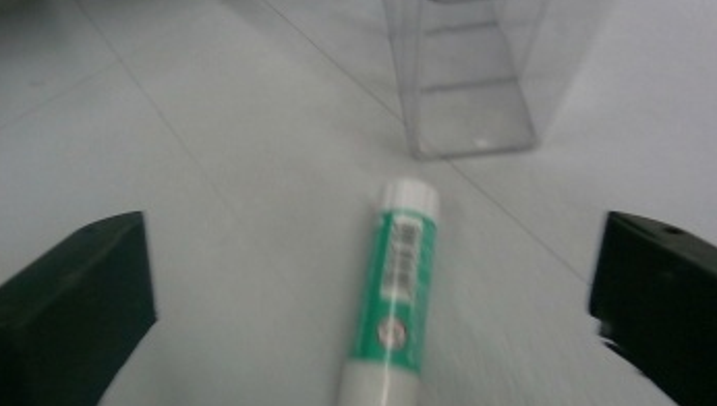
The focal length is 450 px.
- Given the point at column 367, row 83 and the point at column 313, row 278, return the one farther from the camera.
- The point at column 367, row 83.
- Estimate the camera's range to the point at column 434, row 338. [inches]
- Approx. 6.8 inches.
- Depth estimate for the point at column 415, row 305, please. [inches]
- Approx. 6.1 inches.
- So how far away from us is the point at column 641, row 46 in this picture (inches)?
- Approx. 9.3 inches.
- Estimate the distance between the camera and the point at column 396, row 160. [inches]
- Approx. 8.3 inches.
